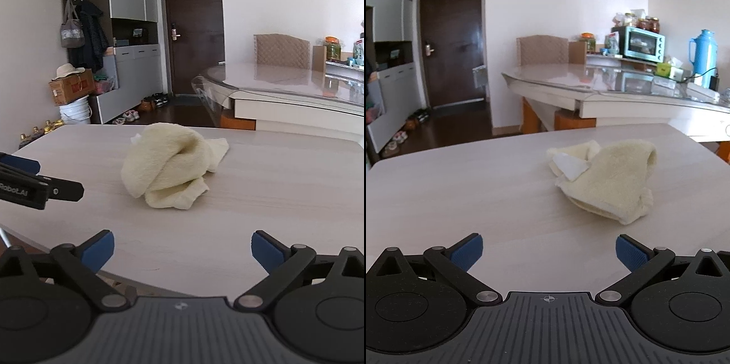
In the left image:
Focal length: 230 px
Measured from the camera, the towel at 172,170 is 0.252 m away.
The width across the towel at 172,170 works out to 0.094 m.
